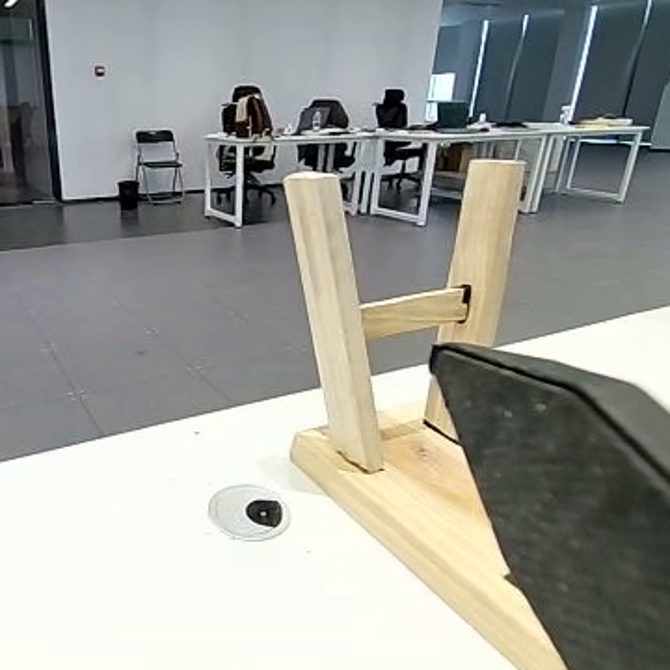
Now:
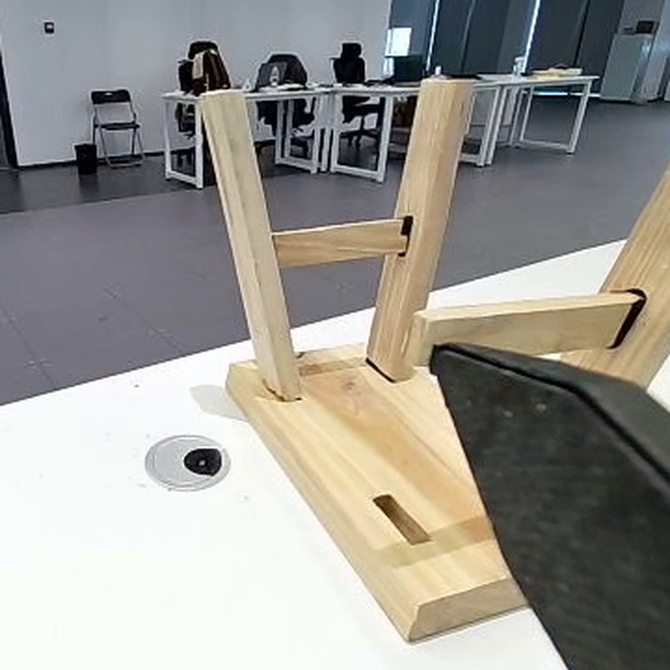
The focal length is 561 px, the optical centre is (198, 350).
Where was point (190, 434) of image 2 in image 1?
[250, 484]
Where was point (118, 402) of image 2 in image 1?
[176, 449]
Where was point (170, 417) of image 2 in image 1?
[231, 467]
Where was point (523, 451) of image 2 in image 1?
on the gripper
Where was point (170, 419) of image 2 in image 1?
[231, 469]
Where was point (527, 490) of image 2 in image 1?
on the gripper
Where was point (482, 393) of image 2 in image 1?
on the gripper
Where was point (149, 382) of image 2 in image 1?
[206, 429]
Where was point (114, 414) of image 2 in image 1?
[173, 461]
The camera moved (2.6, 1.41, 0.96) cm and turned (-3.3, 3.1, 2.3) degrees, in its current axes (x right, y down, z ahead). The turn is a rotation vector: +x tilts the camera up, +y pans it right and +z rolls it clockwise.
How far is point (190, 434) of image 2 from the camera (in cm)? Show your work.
Same point in image 1: (250, 484)
Lens distortion: small
Without the rotation = (250, 484) rotated by (3.3, -3.1, -2.3) degrees = (224, 448)
Parallax in x = 224 - 190 = 34 px
Pixels from centre = 224 - 198 = 26 px
Depth = (focal length * move right - pixels from centre * move ahead) / parallax = (561 * 2.6 - 26 * 0.96) / 34 = (1458.6 - 24.96) / 34 = 1433.64 / 34 = 42.2 cm
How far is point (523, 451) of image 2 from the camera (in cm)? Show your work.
Same point in image 1: it moves with the camera, so can't triangulate
Depth ≈ 7.4 cm
